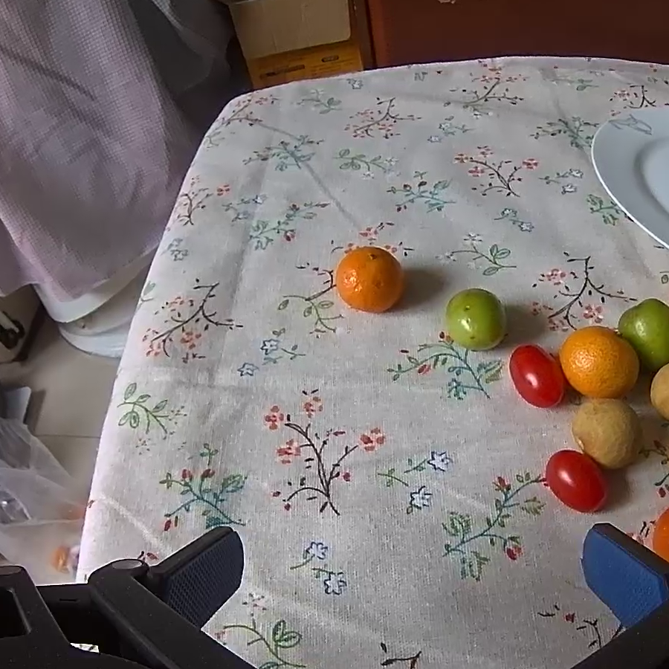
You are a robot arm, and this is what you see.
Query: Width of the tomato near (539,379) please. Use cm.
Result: Approximately 2.2 centimeters
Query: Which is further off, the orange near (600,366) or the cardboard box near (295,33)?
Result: The cardboard box
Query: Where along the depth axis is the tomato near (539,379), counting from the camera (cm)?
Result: Approximately 22.9 centimeters
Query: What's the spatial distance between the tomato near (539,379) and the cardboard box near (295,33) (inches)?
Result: Approximately 19.0 inches
